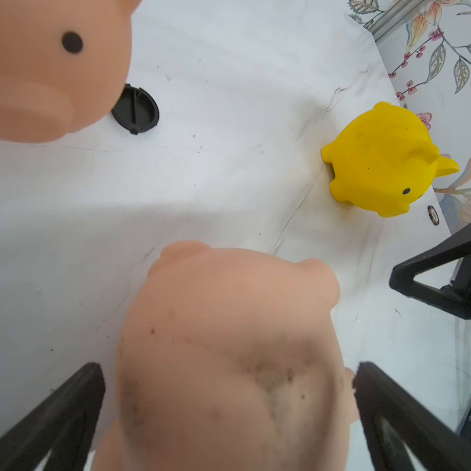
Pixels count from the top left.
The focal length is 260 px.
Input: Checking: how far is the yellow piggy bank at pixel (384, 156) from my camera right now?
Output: 10.6 inches
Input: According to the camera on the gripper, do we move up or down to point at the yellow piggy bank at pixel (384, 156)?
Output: up
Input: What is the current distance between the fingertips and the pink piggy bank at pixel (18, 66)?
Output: 5.1 inches
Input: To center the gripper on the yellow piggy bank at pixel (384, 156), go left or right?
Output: right
